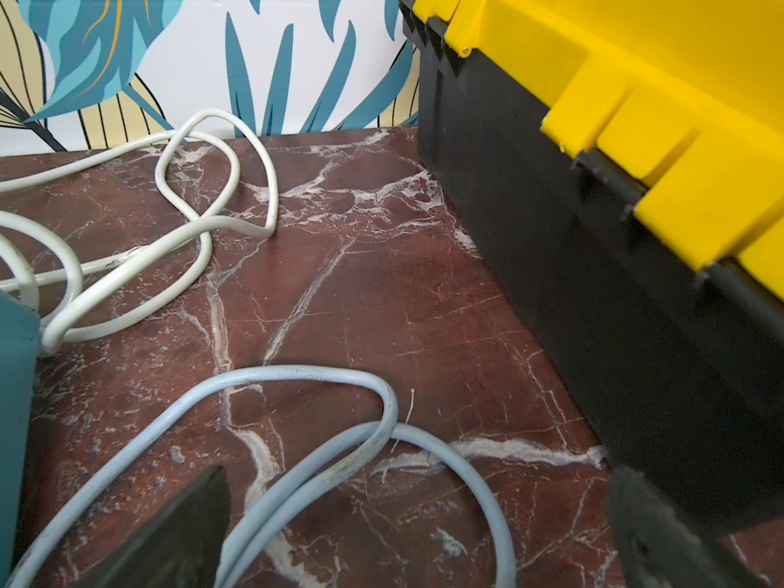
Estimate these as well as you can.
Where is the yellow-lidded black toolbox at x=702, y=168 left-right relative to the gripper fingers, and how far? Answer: 7.7 centimeters right
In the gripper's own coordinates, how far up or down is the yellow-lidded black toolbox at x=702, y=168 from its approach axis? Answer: 6.4 centimeters up
